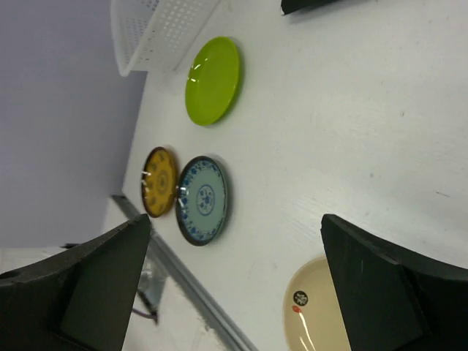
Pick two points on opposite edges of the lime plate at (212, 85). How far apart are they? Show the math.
Real size: about 14.8 cm
Opposite edges: (202, 125), (224, 37)
Apparent size = sqrt((224 - 202)^2 + (125 - 37)^2) = 91 px
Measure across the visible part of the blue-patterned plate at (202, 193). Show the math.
Real size: about 14.7 cm
Opposite edges: (197, 245), (206, 156)
Apparent size = sqrt((206 - 197)^2 + (245 - 156)^2) = 89 px
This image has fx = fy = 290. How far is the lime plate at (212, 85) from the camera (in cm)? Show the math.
Distance = focal length * real size / apparent size = 290 * 14.8 / 91 = 47.2 cm
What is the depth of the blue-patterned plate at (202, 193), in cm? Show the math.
Distance = focal length * real size / apparent size = 290 * 14.7 / 89 = 47.9 cm
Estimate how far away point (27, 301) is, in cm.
6.3
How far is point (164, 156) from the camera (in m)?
0.597
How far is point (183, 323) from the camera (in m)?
0.501
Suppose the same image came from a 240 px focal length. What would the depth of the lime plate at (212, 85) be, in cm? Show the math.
Distance = focal length * real size / apparent size = 240 * 14.8 / 91 = 39.0 cm
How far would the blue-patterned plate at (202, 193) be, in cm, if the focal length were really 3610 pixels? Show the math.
Distance = focal length * real size / apparent size = 3610 * 14.7 / 89 = 596.3 cm
